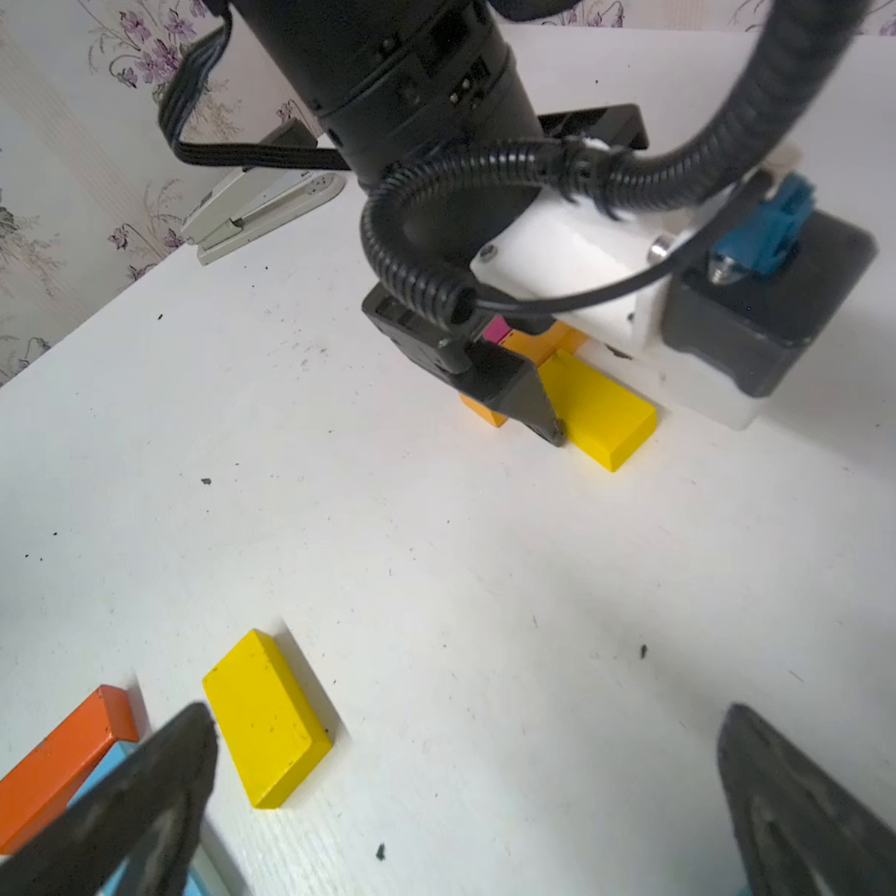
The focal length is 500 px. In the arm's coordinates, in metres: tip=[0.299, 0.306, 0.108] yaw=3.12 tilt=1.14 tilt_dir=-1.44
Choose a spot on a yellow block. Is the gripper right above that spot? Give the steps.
Yellow block: at (269, 726)
Going straight down, the gripper lands at: (550, 787)
Error right in the image ~ -0.107 m
Error up in the image ~ 0.021 m
Image right, in the arm's axes = (cos(yaw), sin(yaw)) = (cos(3.12), sin(3.12)) = (-1.000, 0.022)
Image up, in the arm's axes = (-sin(yaw), cos(yaw)) = (-0.022, -1.000)
Move = error right * image right + error up * image up = -0.107 * (-1.000, 0.022) + 0.021 * (-0.022, -1.000) = (0.107, -0.023) m
Target = tip + move = (0.299, 0.306) + (0.107, -0.023) = (0.406, 0.283) m
Distance to move = sqrt(0.107**2 + (-0.023)**2) = 0.109 m
Lined up (within 0.02 m)? 0.109 >= 0.02, so no
